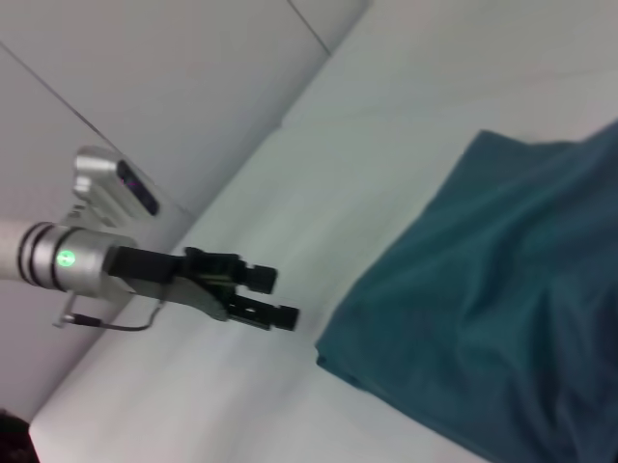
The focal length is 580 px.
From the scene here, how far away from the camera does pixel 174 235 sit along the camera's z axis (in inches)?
39.02

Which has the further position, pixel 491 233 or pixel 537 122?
pixel 537 122

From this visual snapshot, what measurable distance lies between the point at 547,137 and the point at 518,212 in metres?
0.110

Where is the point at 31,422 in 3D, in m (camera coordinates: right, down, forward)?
(-0.407, 0.270, 0.849)

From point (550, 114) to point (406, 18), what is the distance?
0.476m

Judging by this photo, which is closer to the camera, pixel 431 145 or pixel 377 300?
pixel 377 300

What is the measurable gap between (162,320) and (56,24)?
46.9 cm

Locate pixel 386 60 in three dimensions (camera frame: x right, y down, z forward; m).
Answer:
(0.106, -0.256, 0.863)

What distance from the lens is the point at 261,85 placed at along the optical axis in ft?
3.378

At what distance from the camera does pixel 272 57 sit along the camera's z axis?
3.386 feet

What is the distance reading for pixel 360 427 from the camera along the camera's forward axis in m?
0.420

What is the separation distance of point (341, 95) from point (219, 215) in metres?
0.262

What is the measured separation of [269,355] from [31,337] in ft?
1.702

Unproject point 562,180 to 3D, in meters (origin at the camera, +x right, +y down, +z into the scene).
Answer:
(0.178, -0.038, 0.424)

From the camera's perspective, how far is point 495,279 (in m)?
0.404

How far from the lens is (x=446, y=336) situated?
398 millimetres

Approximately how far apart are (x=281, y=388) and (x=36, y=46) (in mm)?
657

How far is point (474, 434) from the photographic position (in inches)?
12.91

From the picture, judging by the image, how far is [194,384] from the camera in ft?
1.992

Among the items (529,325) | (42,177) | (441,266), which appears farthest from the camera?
(42,177)

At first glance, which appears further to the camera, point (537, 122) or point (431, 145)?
point (431, 145)

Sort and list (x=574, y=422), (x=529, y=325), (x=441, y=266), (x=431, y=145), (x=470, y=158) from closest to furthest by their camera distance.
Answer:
(x=574, y=422) → (x=529, y=325) → (x=441, y=266) → (x=470, y=158) → (x=431, y=145)

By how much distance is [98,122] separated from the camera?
0.913 m
